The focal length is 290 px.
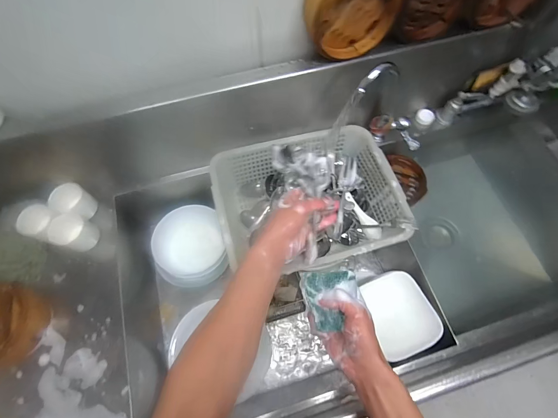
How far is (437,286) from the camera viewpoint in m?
0.84

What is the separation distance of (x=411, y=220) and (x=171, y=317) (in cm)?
64.1

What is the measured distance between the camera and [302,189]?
0.54m

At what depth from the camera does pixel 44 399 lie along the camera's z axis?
1.697 ft

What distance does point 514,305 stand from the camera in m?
0.70

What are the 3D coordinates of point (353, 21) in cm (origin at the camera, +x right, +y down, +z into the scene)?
(13.0, -32.7, 50.6)

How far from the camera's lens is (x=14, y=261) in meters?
0.60

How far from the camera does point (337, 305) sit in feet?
1.28

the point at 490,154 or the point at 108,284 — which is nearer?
the point at 108,284

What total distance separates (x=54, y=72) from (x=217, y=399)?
0.61 metres

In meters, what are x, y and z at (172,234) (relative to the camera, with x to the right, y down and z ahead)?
(-0.279, 0.067, 0.760)

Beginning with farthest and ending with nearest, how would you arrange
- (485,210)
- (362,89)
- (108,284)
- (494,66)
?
(485,210)
(494,66)
(108,284)
(362,89)

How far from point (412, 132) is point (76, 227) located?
83.9cm

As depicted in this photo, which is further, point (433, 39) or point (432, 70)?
point (432, 70)

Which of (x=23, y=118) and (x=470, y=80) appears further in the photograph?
(x=470, y=80)

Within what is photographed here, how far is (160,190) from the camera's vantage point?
768mm

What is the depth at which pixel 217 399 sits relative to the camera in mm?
316

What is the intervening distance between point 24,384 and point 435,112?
3.548 ft

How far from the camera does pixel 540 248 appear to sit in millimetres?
827

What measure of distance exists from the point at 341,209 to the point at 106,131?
56.1 cm

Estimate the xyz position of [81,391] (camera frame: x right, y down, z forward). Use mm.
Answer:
(-355, 329, 522)

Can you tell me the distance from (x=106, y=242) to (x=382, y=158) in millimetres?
679

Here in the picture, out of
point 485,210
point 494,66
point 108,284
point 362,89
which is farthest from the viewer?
point 485,210
